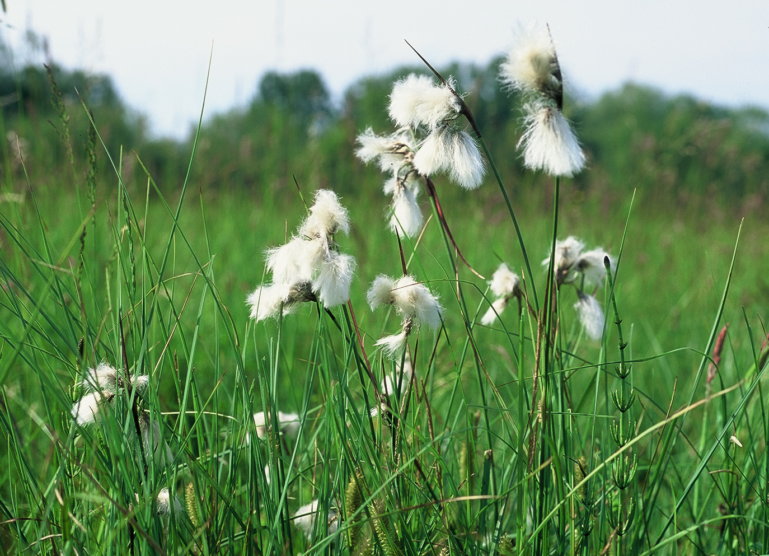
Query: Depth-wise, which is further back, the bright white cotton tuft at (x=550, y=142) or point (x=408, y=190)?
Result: Point (x=408, y=190)
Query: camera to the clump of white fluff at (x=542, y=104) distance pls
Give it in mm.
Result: 421 mm
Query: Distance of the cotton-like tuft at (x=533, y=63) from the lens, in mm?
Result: 398 mm
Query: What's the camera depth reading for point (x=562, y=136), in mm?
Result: 409 mm
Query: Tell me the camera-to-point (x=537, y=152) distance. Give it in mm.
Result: 415 mm
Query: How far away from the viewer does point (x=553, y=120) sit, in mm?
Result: 411 mm
